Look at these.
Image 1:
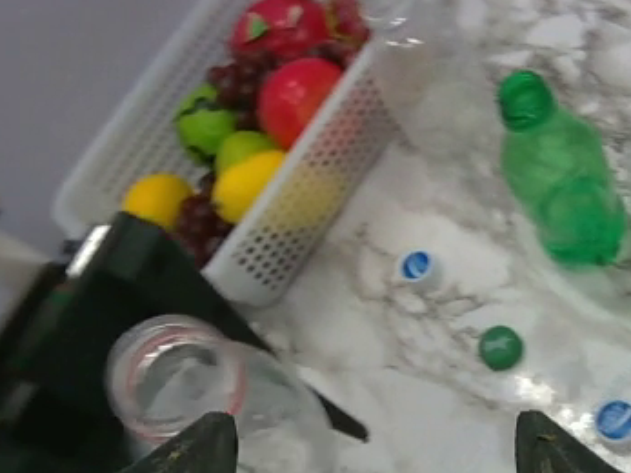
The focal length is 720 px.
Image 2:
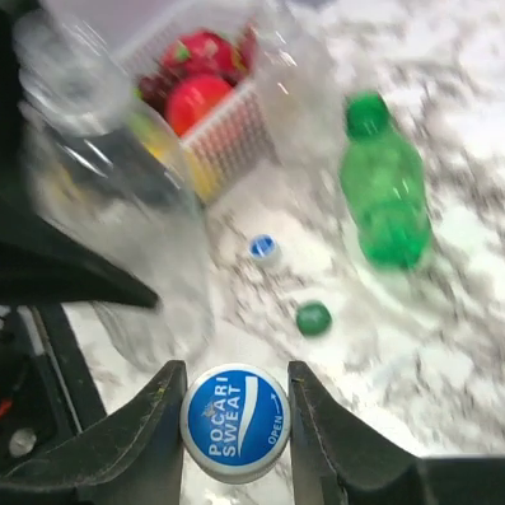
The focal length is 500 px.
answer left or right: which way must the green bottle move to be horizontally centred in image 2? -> left
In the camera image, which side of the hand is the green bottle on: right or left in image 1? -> right
